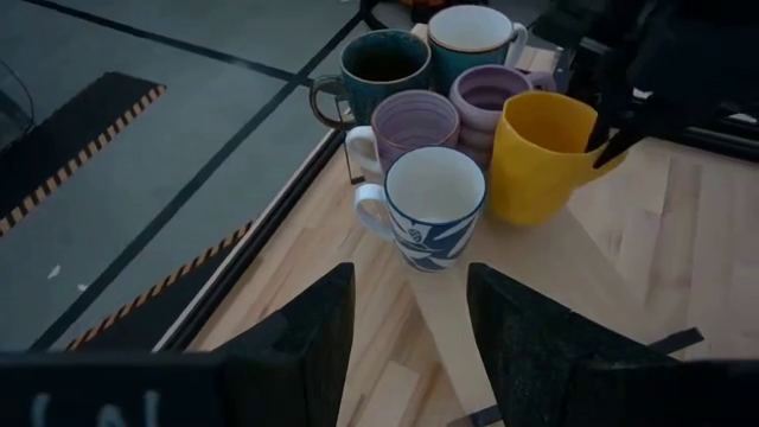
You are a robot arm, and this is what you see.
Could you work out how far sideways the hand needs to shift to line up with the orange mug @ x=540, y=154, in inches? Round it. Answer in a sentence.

Lining my fingers up with the orange mug @ x=540, y=154 takes a sideways move of 4 in right.

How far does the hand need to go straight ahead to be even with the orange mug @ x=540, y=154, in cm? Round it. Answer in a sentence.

Ignoring sideways offset, the orange mug @ x=540, y=154 is ahead of the fingertips along the tool axis by 20 cm.

